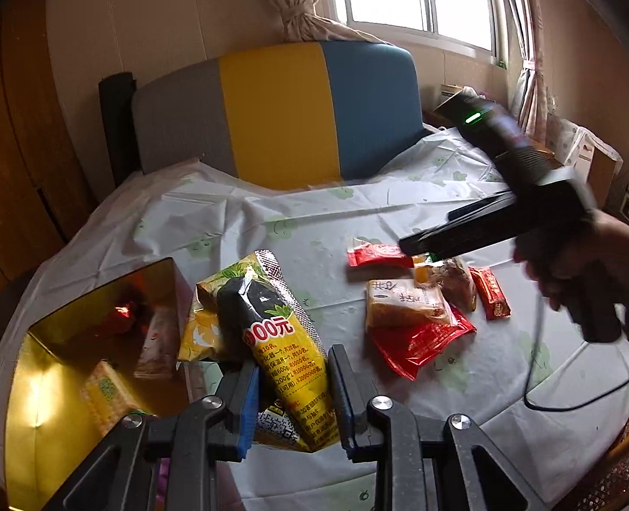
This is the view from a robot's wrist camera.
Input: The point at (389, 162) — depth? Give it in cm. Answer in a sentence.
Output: The depth of the point at (389, 162) is 93.2 cm.
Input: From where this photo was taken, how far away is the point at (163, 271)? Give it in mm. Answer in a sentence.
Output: The depth of the point at (163, 271) is 275 mm.
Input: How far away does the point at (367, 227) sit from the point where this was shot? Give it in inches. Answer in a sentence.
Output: The z-distance from the camera to the point at (367, 227) is 15.0 in.
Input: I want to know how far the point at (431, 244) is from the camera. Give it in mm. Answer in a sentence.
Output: In this image, the depth of the point at (431, 244) is roughly 173 mm.
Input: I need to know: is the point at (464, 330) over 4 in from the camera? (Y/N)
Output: Y.
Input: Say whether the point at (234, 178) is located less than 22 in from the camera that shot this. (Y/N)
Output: N.
